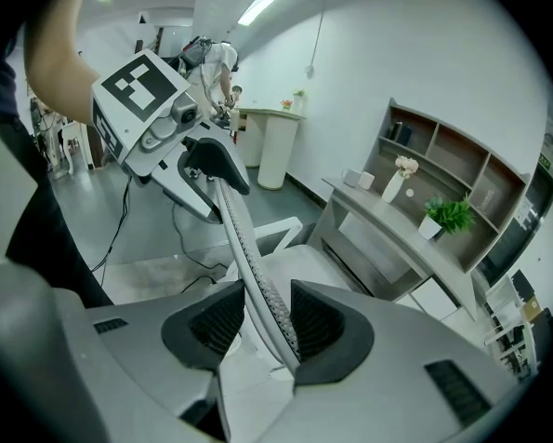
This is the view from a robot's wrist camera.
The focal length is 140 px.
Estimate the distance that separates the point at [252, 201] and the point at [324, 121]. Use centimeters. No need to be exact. about 102 centimeters
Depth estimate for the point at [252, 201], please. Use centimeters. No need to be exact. about 122 centimeters
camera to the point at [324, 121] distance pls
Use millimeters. about 1112 millimeters
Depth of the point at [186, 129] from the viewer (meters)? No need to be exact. about 0.12 meters
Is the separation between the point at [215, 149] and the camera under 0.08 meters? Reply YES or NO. NO
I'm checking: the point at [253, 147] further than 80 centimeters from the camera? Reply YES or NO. YES
